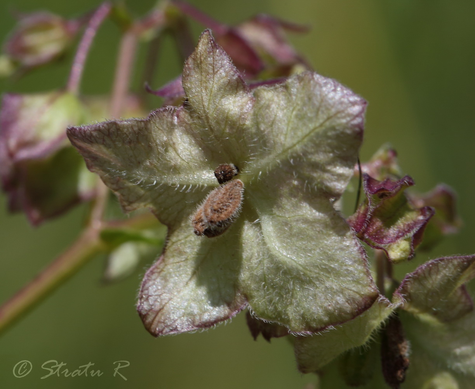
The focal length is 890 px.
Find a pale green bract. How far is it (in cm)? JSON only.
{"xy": [274, 209], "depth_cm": 5.8}
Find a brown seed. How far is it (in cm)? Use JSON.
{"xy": [218, 209], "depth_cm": 5.6}
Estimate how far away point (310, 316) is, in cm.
5.6
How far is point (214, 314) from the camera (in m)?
0.058
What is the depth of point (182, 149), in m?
0.059
